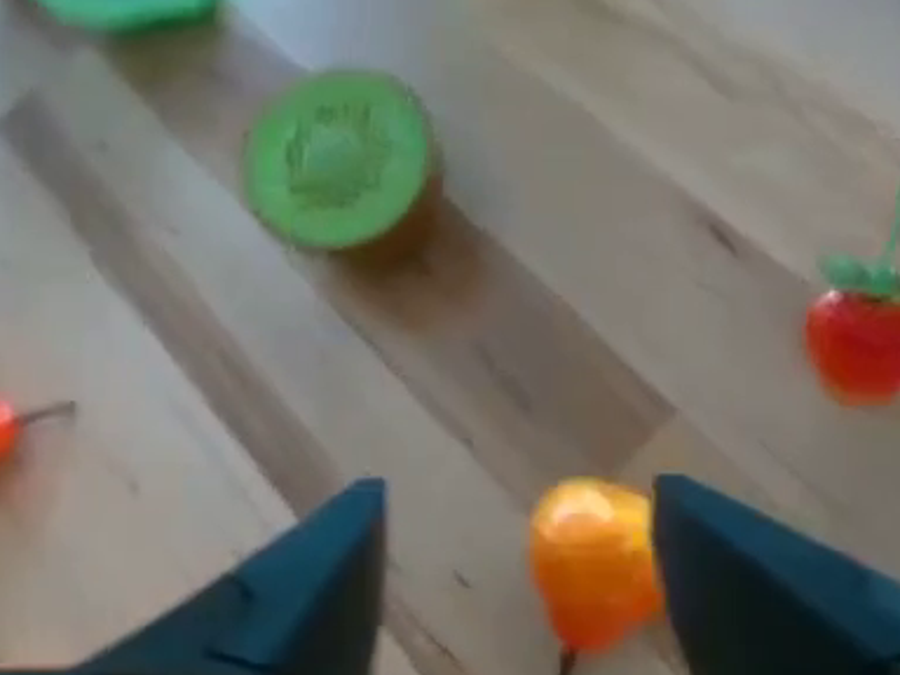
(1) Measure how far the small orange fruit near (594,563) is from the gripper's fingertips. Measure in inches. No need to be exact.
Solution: The small orange fruit near (594,563) is 2 in away.
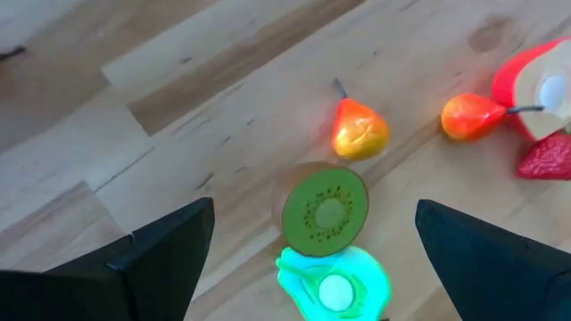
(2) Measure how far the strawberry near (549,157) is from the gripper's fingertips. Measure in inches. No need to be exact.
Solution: The strawberry near (549,157) is 7 in away.
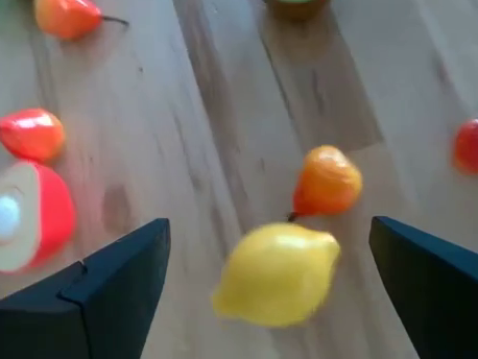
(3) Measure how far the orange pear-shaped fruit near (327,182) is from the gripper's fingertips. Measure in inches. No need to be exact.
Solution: The orange pear-shaped fruit near (327,182) is 2 in away.
